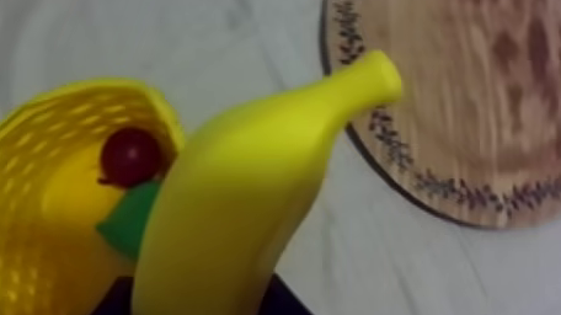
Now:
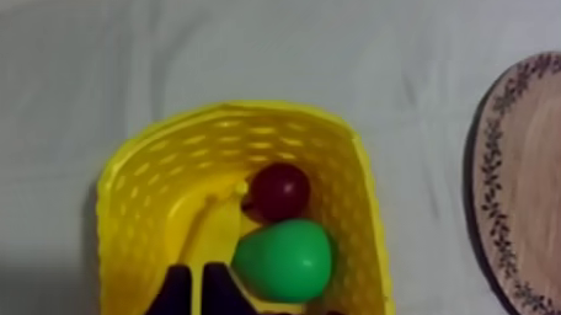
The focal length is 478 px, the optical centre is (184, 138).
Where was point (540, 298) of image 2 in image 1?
[449, 182]
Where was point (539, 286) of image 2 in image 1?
[444, 169]
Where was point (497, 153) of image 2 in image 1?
[356, 38]
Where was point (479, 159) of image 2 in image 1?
[335, 51]
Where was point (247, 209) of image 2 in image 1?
[105, 182]
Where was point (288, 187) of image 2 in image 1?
[132, 152]
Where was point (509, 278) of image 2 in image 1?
[405, 171]
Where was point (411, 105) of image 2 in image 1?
[248, 16]
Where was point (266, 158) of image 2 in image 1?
[106, 126]
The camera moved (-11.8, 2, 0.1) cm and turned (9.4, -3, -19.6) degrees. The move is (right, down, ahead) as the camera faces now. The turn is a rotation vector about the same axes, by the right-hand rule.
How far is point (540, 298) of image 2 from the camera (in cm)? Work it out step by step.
Match in image 1: (449, 182)
Lens distortion: too large to triangulate
Depth by eye ≈ 32.4 cm
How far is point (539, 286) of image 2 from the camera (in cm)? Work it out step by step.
Match in image 1: (444, 169)
Lens distortion: too large to triangulate
Depth by eye ≈ 32.9 cm
